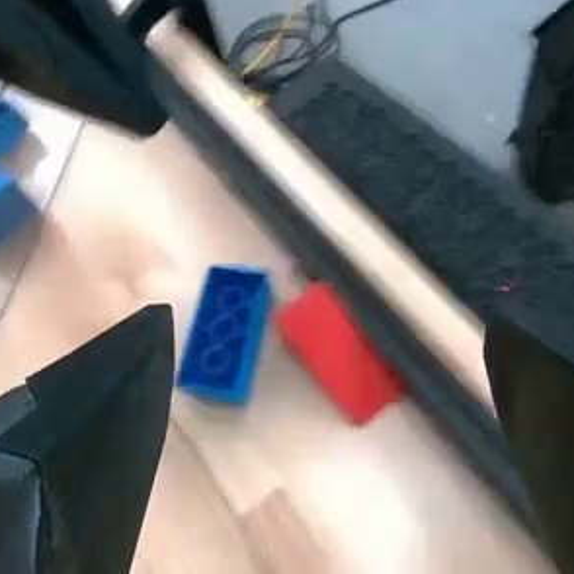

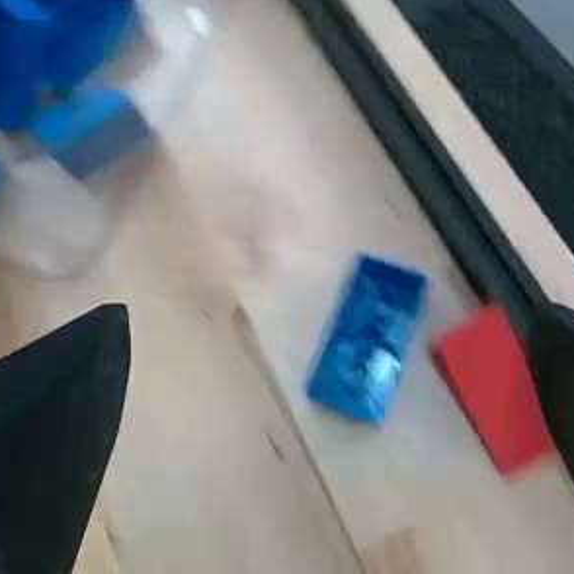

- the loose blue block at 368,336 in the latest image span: 66 millimeters
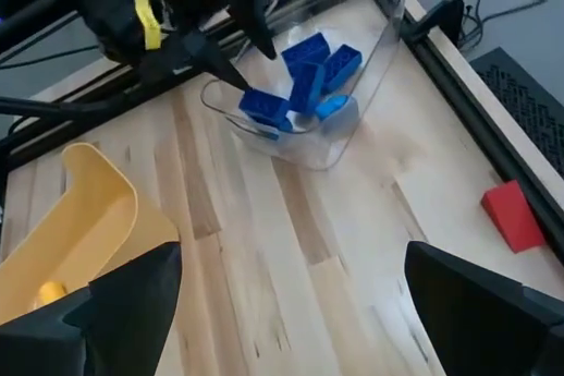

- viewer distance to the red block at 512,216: 336 millimeters
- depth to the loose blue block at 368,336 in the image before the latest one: 258 millimeters
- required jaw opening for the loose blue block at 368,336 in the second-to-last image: 33 millimeters
